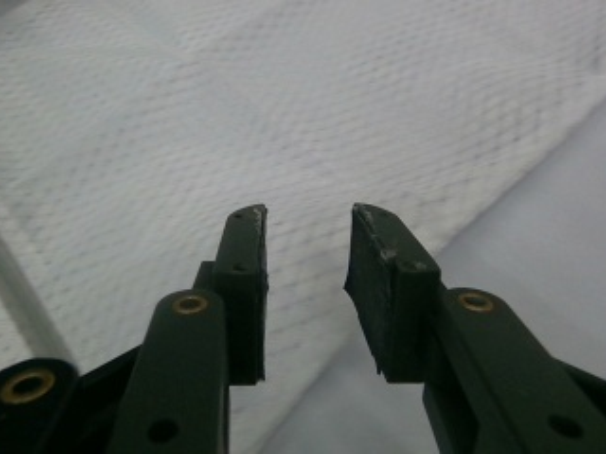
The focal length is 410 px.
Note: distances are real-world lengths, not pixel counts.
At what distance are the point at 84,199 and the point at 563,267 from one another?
187mm

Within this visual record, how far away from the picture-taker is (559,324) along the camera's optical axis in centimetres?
13.0

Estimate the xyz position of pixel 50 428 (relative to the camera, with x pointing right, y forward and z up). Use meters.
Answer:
(-0.031, 0.048, -0.025)

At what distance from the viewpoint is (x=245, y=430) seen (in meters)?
0.118

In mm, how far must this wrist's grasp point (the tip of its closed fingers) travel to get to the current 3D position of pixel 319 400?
49

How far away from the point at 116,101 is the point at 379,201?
0.143 m

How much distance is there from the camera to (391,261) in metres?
0.078

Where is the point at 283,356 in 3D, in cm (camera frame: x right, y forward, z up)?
(-0.7, 13.2, -4.2)

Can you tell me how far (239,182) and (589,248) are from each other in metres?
0.128

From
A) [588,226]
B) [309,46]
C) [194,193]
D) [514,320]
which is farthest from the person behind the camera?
[309,46]

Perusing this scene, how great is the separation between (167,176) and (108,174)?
0.029 m

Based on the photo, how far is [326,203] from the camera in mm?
161

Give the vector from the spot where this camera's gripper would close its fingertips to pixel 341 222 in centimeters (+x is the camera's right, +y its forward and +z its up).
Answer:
(1.0, 4.2, 0.8)

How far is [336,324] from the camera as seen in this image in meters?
0.136

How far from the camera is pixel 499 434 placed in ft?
0.164

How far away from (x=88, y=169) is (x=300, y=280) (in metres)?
0.116

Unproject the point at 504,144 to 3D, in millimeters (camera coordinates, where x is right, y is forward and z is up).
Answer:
(79, 164, 32)

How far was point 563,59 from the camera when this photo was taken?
0.596 ft

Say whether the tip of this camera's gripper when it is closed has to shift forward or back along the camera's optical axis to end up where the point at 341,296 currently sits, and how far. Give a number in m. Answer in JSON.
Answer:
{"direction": "forward", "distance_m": 0.028}

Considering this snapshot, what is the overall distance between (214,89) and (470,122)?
0.118 meters

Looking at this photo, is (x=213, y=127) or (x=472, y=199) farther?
(x=213, y=127)

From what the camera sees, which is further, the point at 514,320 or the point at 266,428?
the point at 266,428

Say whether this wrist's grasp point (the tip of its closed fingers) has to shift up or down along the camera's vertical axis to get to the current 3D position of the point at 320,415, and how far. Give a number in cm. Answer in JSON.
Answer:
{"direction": "down", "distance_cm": 5.0}

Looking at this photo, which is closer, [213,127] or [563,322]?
[563,322]

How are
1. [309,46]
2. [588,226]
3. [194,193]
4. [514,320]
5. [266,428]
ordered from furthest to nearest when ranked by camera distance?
[309,46] > [194,193] > [588,226] > [266,428] > [514,320]

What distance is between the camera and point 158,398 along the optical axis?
0.051m

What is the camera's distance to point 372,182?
0.163 metres
